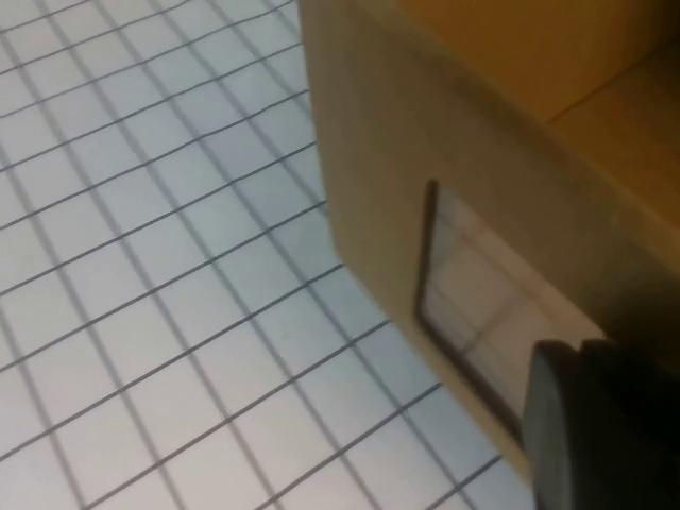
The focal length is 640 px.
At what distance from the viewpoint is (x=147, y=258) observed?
0.41m

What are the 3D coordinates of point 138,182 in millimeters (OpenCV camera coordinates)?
(-132, -55, 442)

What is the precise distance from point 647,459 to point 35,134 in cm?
47.9

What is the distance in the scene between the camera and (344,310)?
0.39m

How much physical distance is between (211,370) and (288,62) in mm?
270

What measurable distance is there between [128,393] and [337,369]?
117 mm

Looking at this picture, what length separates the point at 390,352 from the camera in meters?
0.38

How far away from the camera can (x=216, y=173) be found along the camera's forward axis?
448 mm

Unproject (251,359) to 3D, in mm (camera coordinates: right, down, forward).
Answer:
(-46, 57, 372)

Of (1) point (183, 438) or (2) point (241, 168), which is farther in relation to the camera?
(2) point (241, 168)

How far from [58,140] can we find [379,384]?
29.0 cm

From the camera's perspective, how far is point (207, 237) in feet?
1.38

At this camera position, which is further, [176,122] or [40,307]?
[176,122]

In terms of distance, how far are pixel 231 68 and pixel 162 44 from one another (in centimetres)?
6.6

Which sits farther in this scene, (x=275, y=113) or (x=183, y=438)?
(x=275, y=113)

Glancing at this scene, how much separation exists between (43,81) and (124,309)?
22.5 cm

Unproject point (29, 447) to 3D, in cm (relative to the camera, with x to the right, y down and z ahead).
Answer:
(-15.9, 9.8, 34.2)

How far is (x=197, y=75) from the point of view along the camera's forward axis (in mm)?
505

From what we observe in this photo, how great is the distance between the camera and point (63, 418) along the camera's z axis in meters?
0.35

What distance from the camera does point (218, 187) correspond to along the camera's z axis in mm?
442

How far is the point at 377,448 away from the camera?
13.60 inches
